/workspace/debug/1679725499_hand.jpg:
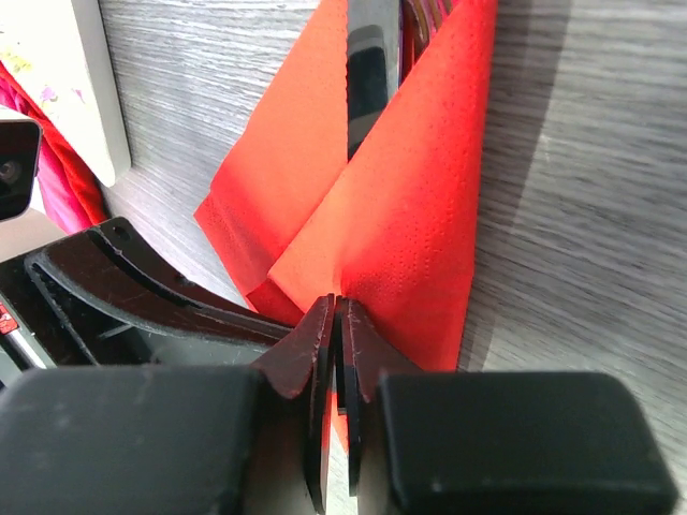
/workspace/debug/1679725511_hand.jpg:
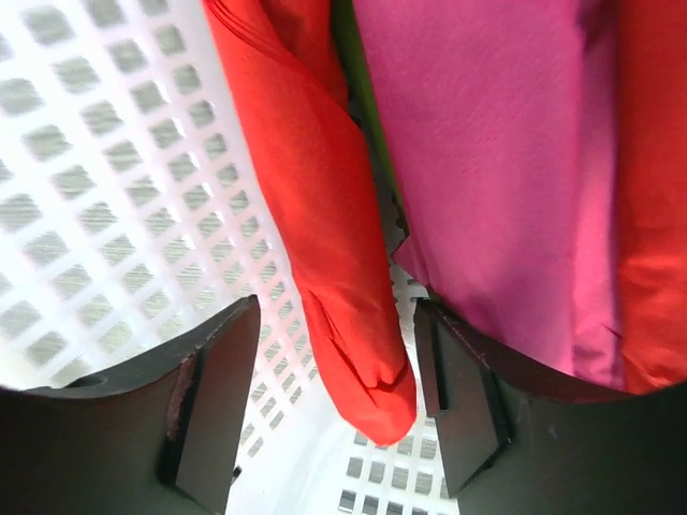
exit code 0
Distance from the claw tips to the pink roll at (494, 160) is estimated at 7.7 centimetres.
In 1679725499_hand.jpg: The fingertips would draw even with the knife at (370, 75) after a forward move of 1.7 centimetres.
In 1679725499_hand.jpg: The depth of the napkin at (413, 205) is 10.5 centimetres.
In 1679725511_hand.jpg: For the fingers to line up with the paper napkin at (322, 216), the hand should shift 0.3 centimetres to the left.
